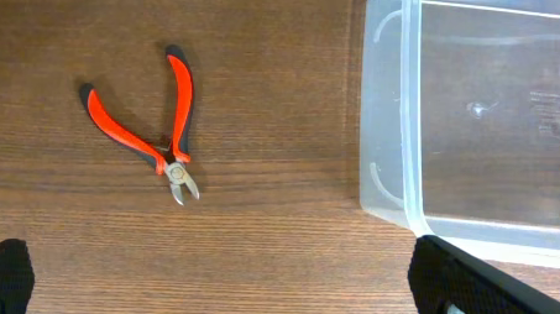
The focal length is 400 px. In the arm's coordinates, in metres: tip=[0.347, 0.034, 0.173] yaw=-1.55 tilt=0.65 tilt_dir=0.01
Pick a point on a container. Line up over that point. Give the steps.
Container: at (490, 108)
Spot straight below the gripper: (219, 218)
Gap right in the image ≈ 0.198 m
Gap up in the image ≈ 0.081 m
Image right, in the arm's axes = (cos(yaw), sin(yaw)) = (cos(-1.55), sin(-1.55)) = (0.021, -1.000)
Image up, in the arm's axes = (-sin(yaw), cos(yaw)) = (1.000, 0.021)
Move = gap right × image right + gap up × image up = 0.198 × (0.021, -1.000) + 0.081 × (1.000, 0.021) = (0.085, -0.196) m
Target = tip + move = (0.347, 0.034) + (0.085, -0.196) = (0.432, -0.162) m
Distance to move = √(0.085² + (-0.196)²) = 0.214 m
Lined up already (within 0.02 m)? 0.214 ≥ 0.02, so no
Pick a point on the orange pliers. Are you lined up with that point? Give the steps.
Orange pliers: at (168, 165)
Spot straight below the gripper: (219, 218)
Gap right in the image ≈ -0.034 m
Gap up in the image ≈ 0.035 m
Image right, in the arm's axes = (cos(yaw), sin(yaw)) = (cos(-1.55), sin(-1.55)) = (0.021, -1.000)
Image up, in the arm's axes = (-sin(yaw), cos(yaw)) = (1.000, 0.021)
Move = gap right × image right + gap up × image up = -0.034 × (0.021, -1.000) + 0.035 × (1.000, 0.021) = (0.034, 0.035) m
Target = tip + move = (0.347, 0.034) + (0.034, 0.035) = (0.381, 0.069) m
Distance to move = √(0.034² + 0.035²) = 0.049 m
Lined up (within 0.02 m)? 0.049 ≥ 0.02, so no
